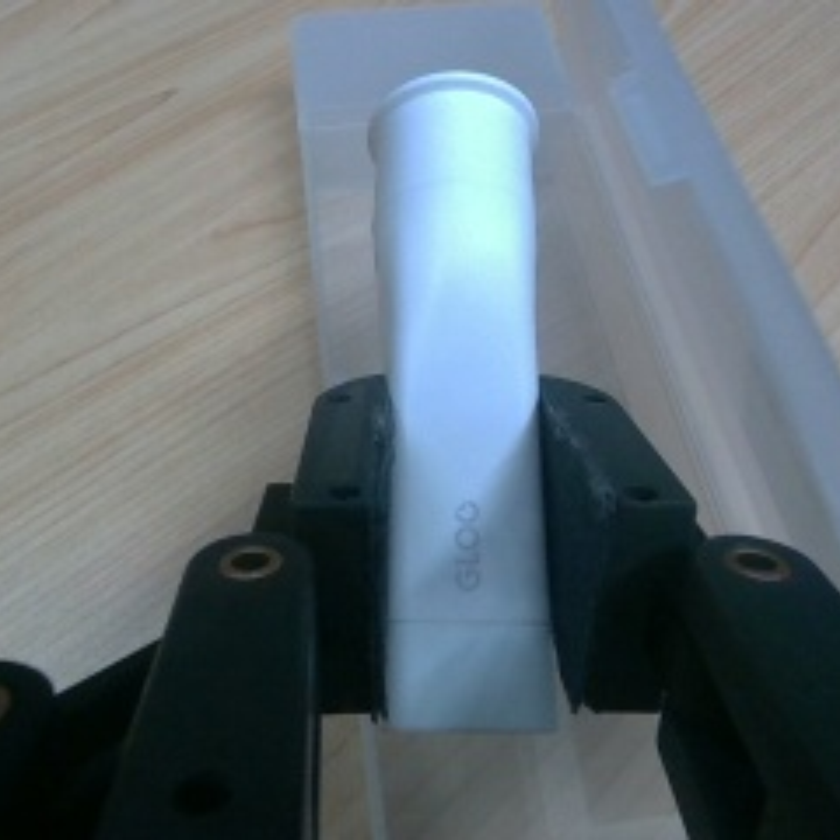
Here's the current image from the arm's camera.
- I'm about to grab the white tube. How wide is it? (Unit: centimetres)
- 1.9 cm
- How much distance separates the camera from the white tube? (Unit: centimetres)
- 10.2 cm
